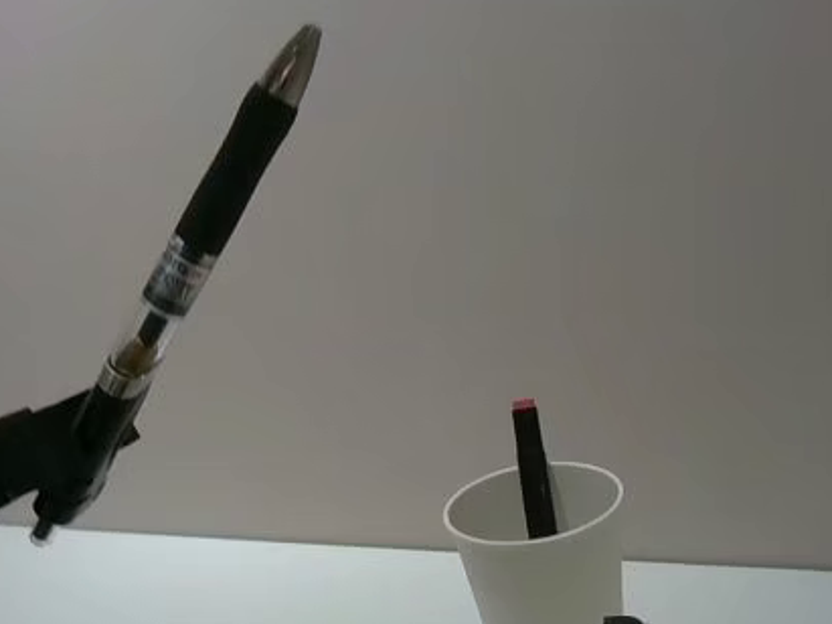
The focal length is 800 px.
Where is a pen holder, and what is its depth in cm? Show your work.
Position in the image: (543, 586)
Edge pixels: (474, 593), (620, 593)
Size in the image = 620 - 474 = 146 px
Physical size ≈ 6.9 cm
Distance = focal length · physical size / size in the image = 800 · 6.9 / 146 = 37.8 cm
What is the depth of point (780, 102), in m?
0.395
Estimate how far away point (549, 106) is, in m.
0.446
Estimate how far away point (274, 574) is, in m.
0.616
